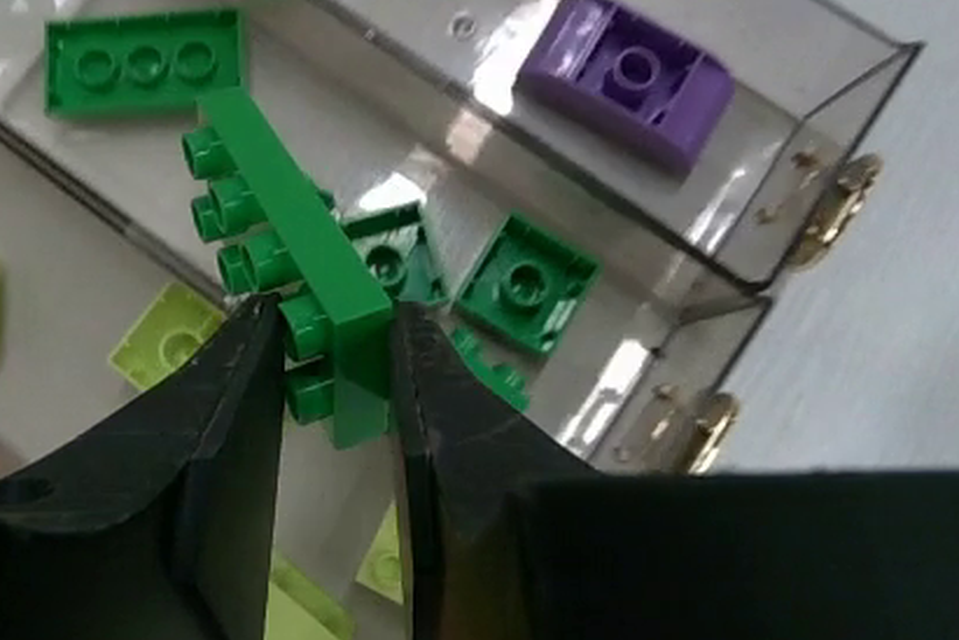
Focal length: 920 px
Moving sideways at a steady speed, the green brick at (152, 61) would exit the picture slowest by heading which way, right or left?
Right.
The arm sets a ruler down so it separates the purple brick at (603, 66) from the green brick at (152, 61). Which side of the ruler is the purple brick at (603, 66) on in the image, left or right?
Right.
